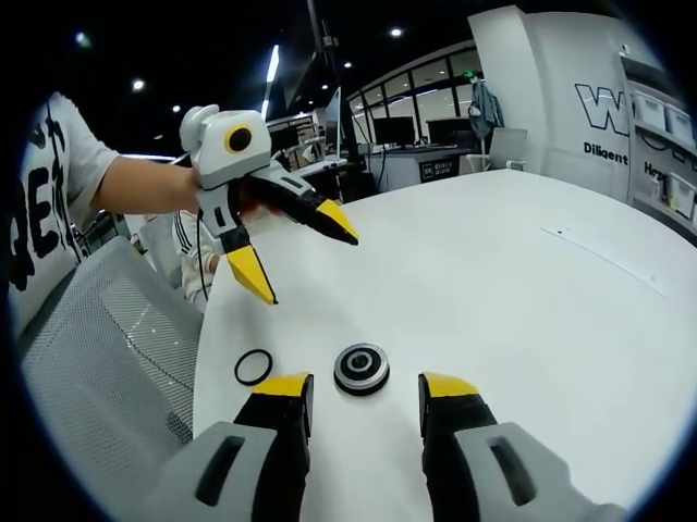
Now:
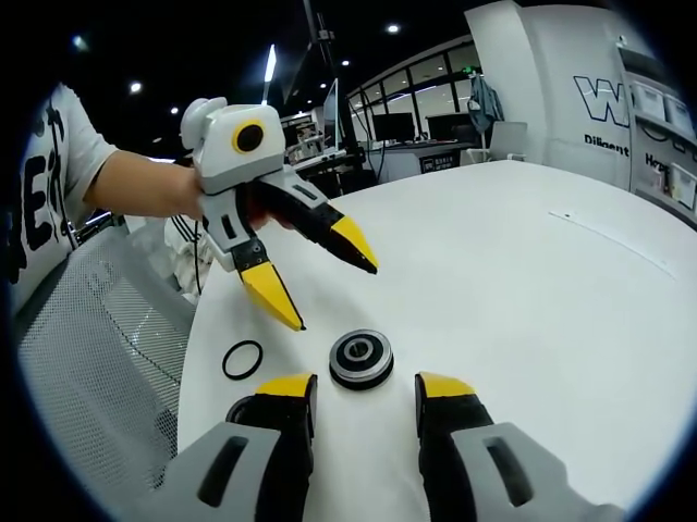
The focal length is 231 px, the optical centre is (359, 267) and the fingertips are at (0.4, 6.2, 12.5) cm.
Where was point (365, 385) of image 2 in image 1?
[365, 392]
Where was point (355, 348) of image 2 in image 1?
[357, 360]
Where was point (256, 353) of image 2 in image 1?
[266, 361]
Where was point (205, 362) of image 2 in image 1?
[216, 368]
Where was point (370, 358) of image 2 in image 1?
[370, 369]
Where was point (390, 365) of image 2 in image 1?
[386, 375]
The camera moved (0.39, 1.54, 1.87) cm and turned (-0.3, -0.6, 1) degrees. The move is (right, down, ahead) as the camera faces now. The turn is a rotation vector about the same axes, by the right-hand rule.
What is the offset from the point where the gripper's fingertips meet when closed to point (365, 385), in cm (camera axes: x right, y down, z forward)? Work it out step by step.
In image 1: (365, 392)
Lens distortion: small
Without the rotation = (365, 392) rotated by (0.3, 0.6, -1) degrees = (370, 390)
Parallax in x = 370 − 365 = 5 px, too small to triangulate
Depth by eye ≈ 13.0 cm
Right of the camera ≈ 0.3 cm
Down from the camera ≈ 7.3 cm
Offset = (right, down, depth) − fingertips = (0.3, 7.3, 13.0) − (0.4, 6.2, 12.5) = (-0.1, 1.1, 0.5) cm
Between the fingers? maybe
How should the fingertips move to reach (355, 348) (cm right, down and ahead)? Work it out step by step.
In image 1: (357, 360)
Lens distortion: too large to triangulate
Depth by eye ≈ 14.3 cm
Right of the camera ≈ -0.3 cm
Down from the camera ≈ 5.2 cm
Offset = (right, down, depth) − fingertips = (-0.3, 5.2, 14.3) − (0.4, 6.2, 12.5) = (-0.7, -1.0, 1.8) cm
Between the fingers? no
